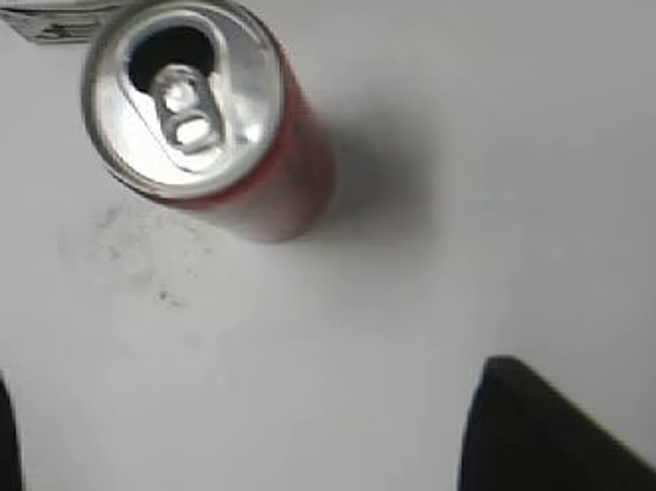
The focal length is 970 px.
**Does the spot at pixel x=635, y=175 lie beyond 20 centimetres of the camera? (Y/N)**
Y.

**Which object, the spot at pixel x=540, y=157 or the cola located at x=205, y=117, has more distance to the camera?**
The spot at pixel x=540, y=157.

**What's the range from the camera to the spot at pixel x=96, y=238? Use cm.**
38.3 centimetres.

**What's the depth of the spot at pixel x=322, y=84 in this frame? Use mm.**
378 millimetres.

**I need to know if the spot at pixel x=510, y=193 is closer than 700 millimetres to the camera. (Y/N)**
Y.

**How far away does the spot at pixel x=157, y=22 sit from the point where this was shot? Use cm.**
23.9 centimetres.

